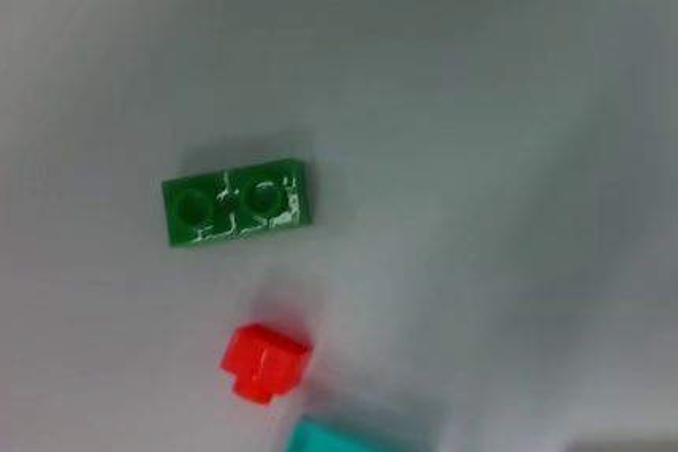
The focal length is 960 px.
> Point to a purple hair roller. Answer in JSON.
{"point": null}
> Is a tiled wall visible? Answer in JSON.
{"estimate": false}
